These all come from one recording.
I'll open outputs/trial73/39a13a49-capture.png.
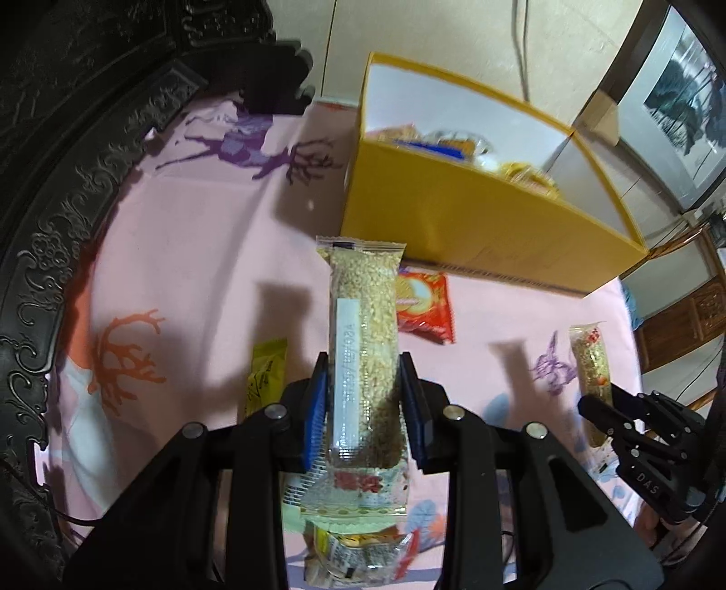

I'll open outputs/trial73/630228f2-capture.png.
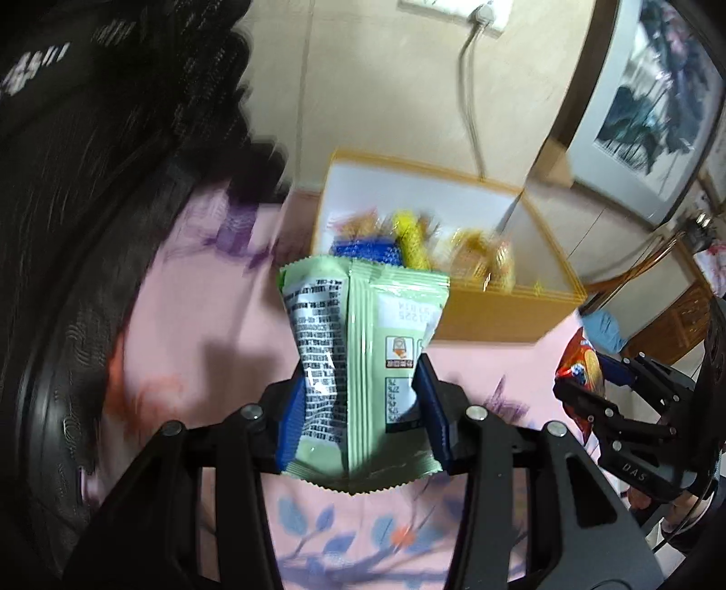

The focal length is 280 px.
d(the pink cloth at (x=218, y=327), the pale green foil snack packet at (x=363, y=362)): 263 mm
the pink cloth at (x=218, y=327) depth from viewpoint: 305 mm
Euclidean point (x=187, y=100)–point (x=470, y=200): 478 mm
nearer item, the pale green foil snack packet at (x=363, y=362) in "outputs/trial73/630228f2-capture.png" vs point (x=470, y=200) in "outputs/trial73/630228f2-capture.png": The pale green foil snack packet at (x=363, y=362) in "outputs/trial73/630228f2-capture.png"
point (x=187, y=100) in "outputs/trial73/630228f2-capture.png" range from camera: 277 mm
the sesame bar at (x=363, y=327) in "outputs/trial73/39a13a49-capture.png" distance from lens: 107 mm
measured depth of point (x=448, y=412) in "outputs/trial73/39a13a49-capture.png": 75 mm
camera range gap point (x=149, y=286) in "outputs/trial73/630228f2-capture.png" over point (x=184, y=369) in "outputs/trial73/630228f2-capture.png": 44 mm
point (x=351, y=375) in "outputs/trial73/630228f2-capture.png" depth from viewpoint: 106 mm
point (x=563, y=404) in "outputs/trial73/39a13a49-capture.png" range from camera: 216 mm
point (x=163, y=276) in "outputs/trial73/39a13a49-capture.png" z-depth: 202 mm
